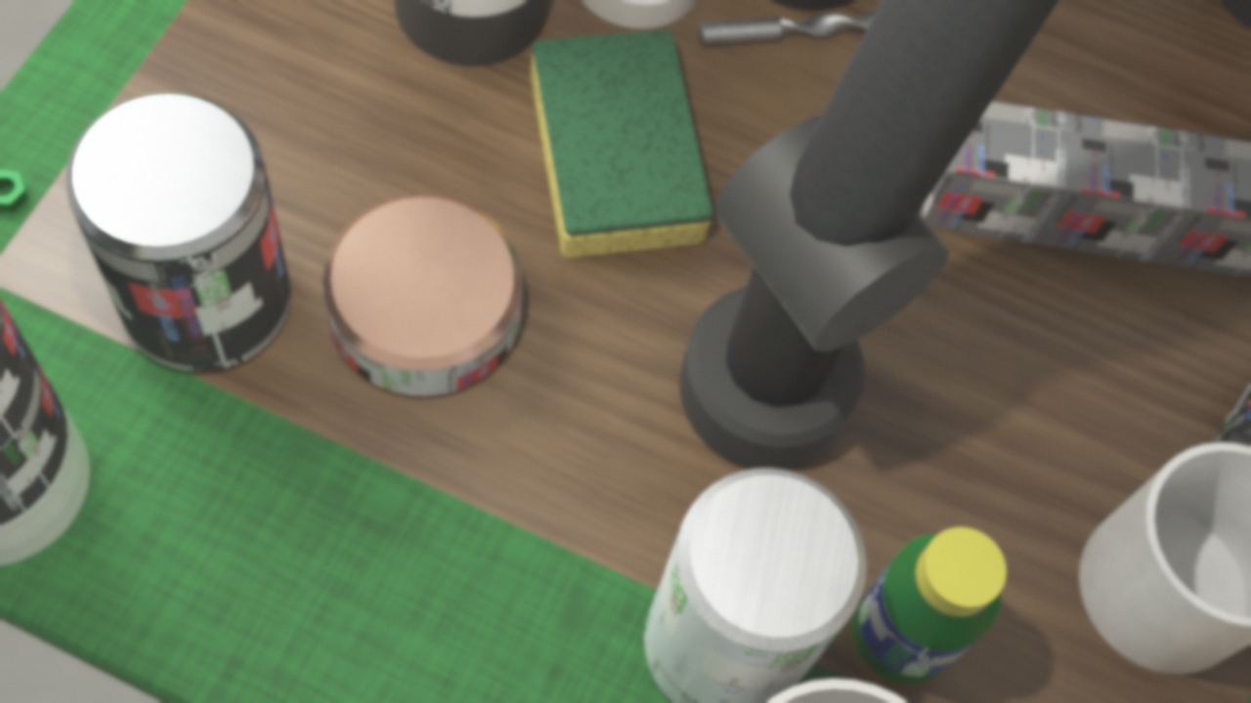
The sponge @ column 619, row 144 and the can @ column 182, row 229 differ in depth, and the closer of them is the can.
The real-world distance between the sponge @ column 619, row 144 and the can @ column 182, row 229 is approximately 21.5 cm.
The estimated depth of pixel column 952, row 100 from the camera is 47.7 cm.
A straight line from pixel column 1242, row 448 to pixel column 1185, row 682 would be 10.7 cm long.
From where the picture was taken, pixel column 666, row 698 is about 64.6 cm away.
